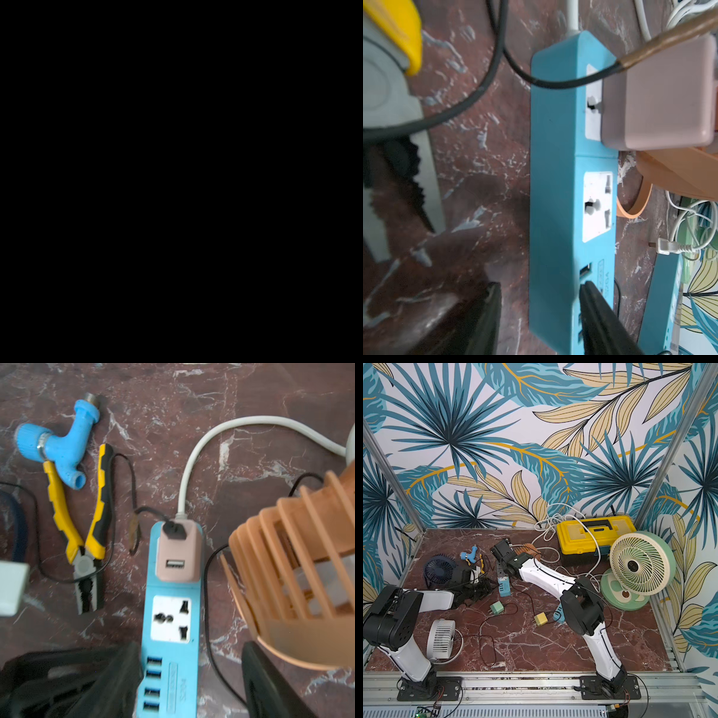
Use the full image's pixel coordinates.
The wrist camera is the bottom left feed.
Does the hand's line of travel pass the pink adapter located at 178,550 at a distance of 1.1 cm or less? no
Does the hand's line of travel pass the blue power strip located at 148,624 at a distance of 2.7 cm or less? no
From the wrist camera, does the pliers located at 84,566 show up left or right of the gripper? left
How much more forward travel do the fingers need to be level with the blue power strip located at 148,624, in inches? around 2.4 in
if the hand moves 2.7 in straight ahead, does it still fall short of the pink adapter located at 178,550 no
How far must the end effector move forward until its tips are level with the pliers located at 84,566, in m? around 0.108 m
